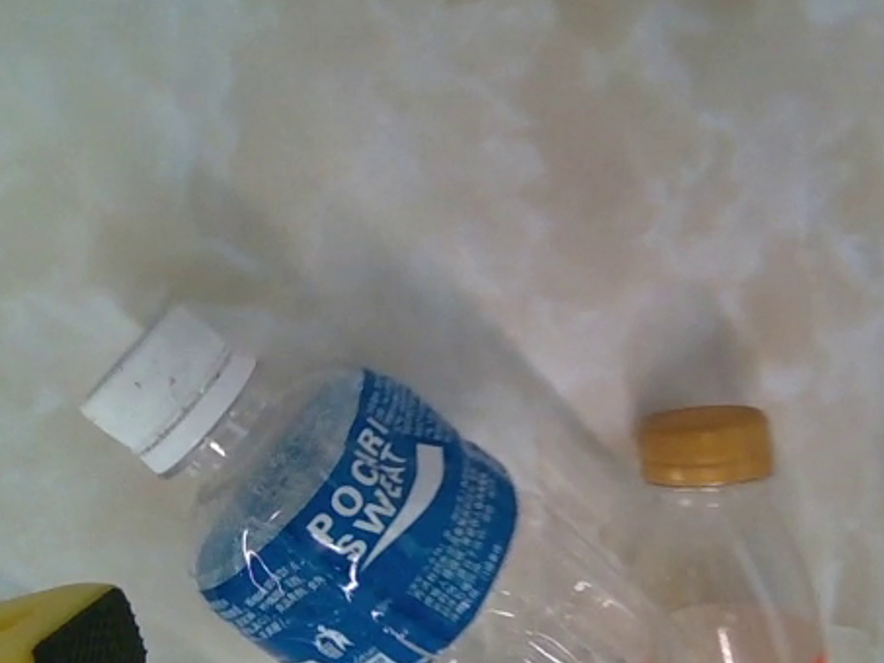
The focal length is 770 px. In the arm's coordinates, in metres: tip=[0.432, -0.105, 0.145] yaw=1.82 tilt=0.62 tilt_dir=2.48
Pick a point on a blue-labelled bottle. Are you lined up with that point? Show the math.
Blue-labelled bottle: pixel (365, 548)
Spot straight below the gripper: (351, 496)
Error right in the picture ≈ 0.002 m
Error up in the picture ≈ -0.011 m
Picture right, in the arm's axes = (cos(yaw), sin(yaw)) = (cos(1.82), sin(1.82)) = (-0.247, 0.969)
Picture up, in the arm's axes = (-sin(yaw), cos(yaw)) = (-0.969, -0.247)
Move = error right × picture right + error up × picture up = 0.002 × (-0.247, 0.969) + (-0.011) × (-0.969, -0.247) = (0.010, 0.005) m
Target = tip + move = (0.432, -0.105) + (0.010, 0.005) = (0.442, -0.100) m
Distance to move = √(0.010² + 0.005²) = 0.011 m
Lined up (within 0.02 m)? 0.011 < 0.02, so yes
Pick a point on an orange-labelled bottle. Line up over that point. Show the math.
Orange-labelled bottle: pixel (742, 654)
Spot straight below the gripper: (351, 496)
Error right in the picture ≈ 0.116 m
Error up in the picture ≈ -0.065 m
Picture right, in the arm's axes = (cos(yaw), sin(yaw)) = (cos(1.82), sin(1.82)) = (-0.247, 0.969)
Picture up, in the arm's axes = (-sin(yaw), cos(yaw)) = (-0.969, -0.247)
Move = error right × picture right + error up × picture up = 0.116 × (-0.247, 0.969) + (-0.065) × (-0.969, -0.247) = (0.034, 0.128) m
Target = tip + move = (0.432, -0.105) + (0.034, 0.128) = (0.466, 0.023) m
Distance to move = √(0.034² + 0.128²) = 0.132 m
Lined up before the move (within 0.02 m)? 0.132 ≥ 0.02, so no
